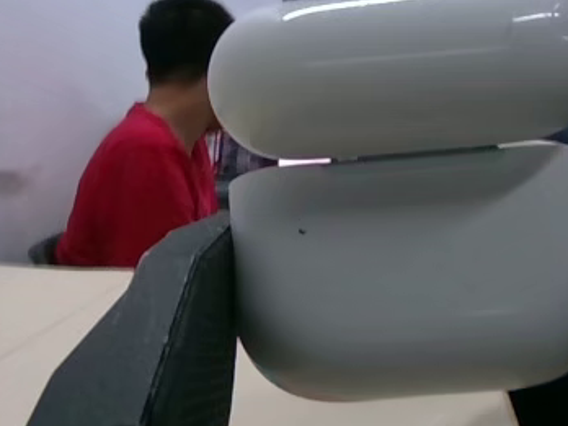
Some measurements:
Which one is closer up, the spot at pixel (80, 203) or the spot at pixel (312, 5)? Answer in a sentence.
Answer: The spot at pixel (312, 5) is nearer.
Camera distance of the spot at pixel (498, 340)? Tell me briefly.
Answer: Close to 3 inches.
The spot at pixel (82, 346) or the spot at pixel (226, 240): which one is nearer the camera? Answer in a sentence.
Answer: The spot at pixel (82, 346) is nearer.
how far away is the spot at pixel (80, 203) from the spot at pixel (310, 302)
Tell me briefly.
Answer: About 40 inches apart.
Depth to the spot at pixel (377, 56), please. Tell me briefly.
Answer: 3 inches from the camera.
